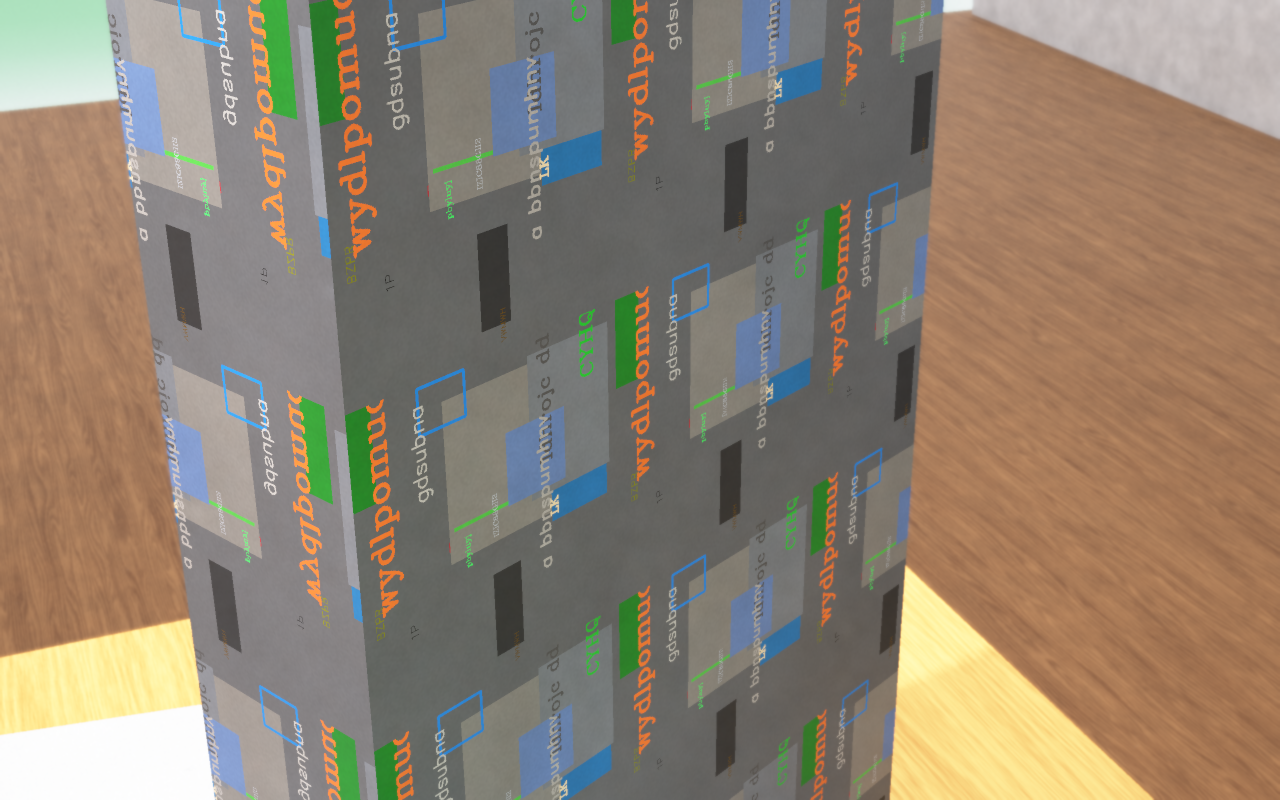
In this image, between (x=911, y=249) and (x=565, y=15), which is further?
(x=911, y=249)

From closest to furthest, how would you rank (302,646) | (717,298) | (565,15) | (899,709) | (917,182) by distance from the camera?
(565,15) < (302,646) < (717,298) < (917,182) < (899,709)

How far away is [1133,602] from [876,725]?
6.489 ft

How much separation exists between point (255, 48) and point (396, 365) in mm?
60

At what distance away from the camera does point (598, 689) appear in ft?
1.25

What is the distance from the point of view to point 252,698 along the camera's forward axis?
35.7 centimetres

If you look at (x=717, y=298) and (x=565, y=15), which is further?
(x=717, y=298)

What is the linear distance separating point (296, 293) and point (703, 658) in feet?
0.51

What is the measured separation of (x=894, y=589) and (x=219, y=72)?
9.93 inches

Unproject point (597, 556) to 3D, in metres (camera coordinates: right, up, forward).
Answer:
(-0.009, -0.033, 0.368)

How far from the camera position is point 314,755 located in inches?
13.70

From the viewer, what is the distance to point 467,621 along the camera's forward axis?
342mm

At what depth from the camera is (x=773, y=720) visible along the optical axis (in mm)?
445

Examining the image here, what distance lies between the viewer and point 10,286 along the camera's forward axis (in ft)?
11.29

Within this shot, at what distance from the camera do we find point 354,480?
308 mm

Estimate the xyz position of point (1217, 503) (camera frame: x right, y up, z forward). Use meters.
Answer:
(0.863, -0.155, 2.614)

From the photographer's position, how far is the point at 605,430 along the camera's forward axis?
35.8cm

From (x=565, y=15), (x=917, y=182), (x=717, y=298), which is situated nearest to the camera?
(x=565, y=15)

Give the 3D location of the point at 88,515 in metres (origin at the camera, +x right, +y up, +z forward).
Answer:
(-0.820, -0.172, 2.602)

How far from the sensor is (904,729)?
22.20 inches

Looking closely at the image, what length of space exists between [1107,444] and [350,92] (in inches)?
103.72

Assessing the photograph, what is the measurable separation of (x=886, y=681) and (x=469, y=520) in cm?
19.1

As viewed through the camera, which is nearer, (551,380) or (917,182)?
(551,380)
